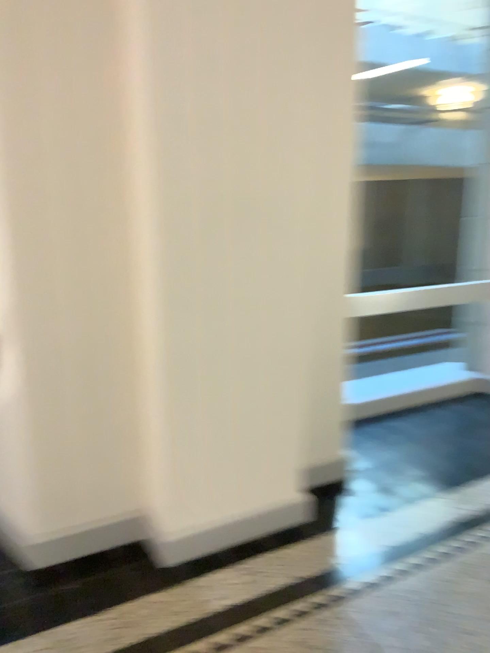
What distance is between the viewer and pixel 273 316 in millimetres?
2311

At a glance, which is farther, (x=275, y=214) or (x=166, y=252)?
(x=275, y=214)

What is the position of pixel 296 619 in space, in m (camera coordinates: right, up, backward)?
(0.18, -1.06, -1.95)

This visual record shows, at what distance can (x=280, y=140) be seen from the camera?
7.13 feet

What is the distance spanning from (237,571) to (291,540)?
32 cm

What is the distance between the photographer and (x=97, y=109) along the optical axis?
204 centimetres

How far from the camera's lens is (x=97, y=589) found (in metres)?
2.11

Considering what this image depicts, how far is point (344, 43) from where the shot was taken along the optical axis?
8.54ft

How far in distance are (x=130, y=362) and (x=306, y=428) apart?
1.02 metres

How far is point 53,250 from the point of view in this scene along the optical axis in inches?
81.3

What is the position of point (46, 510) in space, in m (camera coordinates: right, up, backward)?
(-0.82, -0.77, -2.25)

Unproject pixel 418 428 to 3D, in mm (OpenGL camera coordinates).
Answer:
(1132, -683, -3578)

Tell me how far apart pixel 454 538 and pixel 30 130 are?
7.91 feet

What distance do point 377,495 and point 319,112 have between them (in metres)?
1.89

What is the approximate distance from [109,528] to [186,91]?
5.94ft

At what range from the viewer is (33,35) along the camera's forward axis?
1894 millimetres

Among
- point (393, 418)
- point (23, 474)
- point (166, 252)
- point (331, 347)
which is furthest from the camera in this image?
point (393, 418)

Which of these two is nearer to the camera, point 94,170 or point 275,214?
point 94,170

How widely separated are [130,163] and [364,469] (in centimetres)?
203

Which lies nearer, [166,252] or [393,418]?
[166,252]

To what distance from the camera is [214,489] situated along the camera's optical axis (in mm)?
2344

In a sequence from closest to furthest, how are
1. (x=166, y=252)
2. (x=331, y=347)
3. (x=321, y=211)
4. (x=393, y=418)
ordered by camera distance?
(x=166, y=252)
(x=321, y=211)
(x=331, y=347)
(x=393, y=418)

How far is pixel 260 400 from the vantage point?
2.37 m
